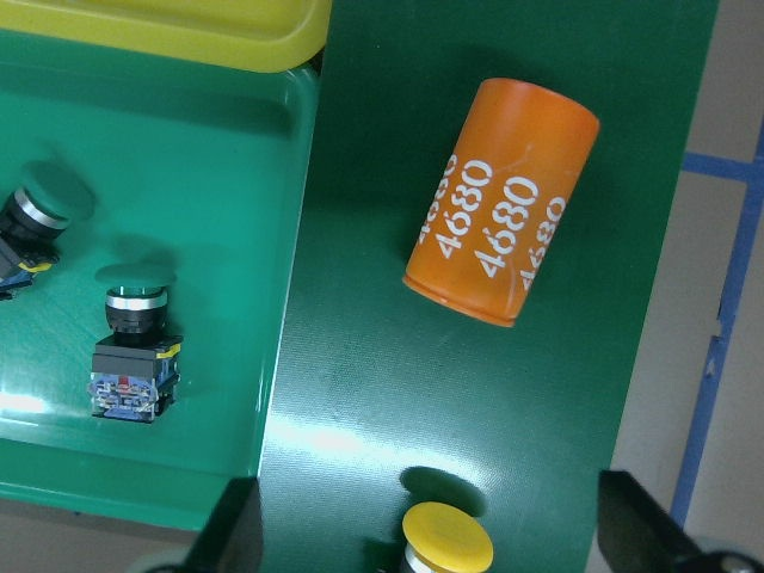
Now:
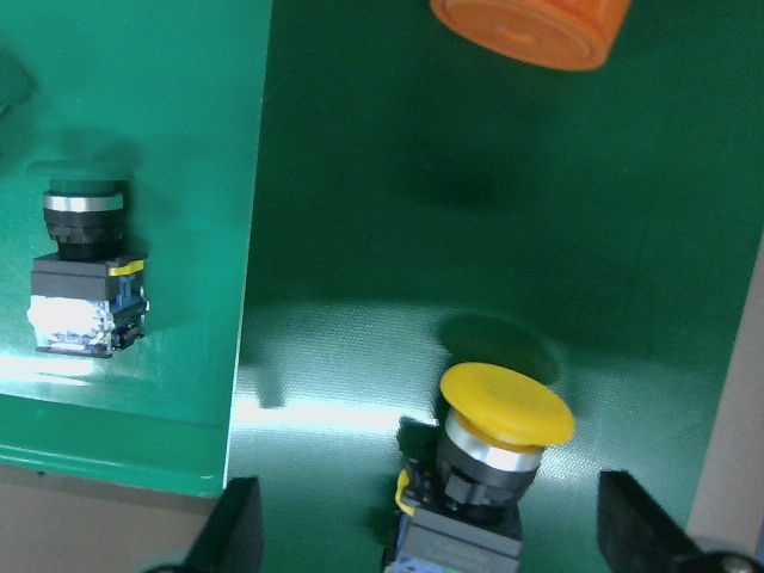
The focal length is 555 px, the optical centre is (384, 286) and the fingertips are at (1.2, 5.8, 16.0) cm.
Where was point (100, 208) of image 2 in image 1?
[151, 306]
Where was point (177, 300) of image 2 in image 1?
[203, 373]
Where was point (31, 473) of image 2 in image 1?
[69, 513]
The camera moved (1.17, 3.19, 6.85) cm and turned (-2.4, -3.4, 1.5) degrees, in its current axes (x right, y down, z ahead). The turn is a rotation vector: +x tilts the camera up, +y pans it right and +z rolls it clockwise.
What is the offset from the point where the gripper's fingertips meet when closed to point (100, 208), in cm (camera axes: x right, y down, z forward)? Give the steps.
Match in image 1: (151, 306)
Lens distortion: small
Corrected for the turn = (151, 306) rotated by (2.4, 3.4, -1.5) degrees = (189, 288)
Shift in x = 189 − 100 = 89 px
Pixels from centre = 189 − 384 = -195 px
Depth = (focal length × move right − pixels from centre × move ahead) ÷ shift = (555 × 1.17 − (-195) × 6.85) ÷ 89 = (649.35 − (-1335.75)) ÷ 89 = 1985.1 ÷ 89 = 22.3 cm
Right of the camera = (x − centre x) × depth ÷ focal length = (100 − 384) × 22.3 ÷ 555 = -11.4 cm
Down from the camera = (y − centre y) × depth ÷ focal length = (208 − 286) × 22.3 ÷ 555 = -3.1 cm
From the fingertips = (right, down, depth) − fingertips = (-11.4, -3.1, 22.3) − (1.2, 5.8, 16.0) = (-12.6, -8.9, 6.3) cm
Between the fingers? no
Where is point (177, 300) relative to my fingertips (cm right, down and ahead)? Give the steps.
Match in image 1: (203, 373)
Lens distortion: small
Corrected for the turn = (203, 373) rotated by (2.4, 3.4, -1.5) degrees = (242, 352)
Shift in x = 242 − 177 = 65 px
Pixels from centre = 242 − 384 = -142 px
Depth = (focal length × move right − pixels from centre × move ahead) ÷ shift = (555 × 1.17 − (-142) × 6.85) ÷ 65 = (649.35 − (-972.7)) ÷ 65 = 1622.05 ÷ 65 = 25.0 cm
Right of the camera = (x − centre x) × depth ÷ focal length = (177 − 384) × 25.0 ÷ 555 = -9.3 cm
Down from the camera = (y − centre y) × depth ÷ focal length = (300 − 286) × 25.0 ÷ 555 = 0.6 cm
From the fingertips = (right, down, depth) − fingertips = (-9.3, 0.6, 25.0) − (1.2, 5.8, 16.0) = (-10.5, -5.2, 9.0) cm
Between the fingers? no
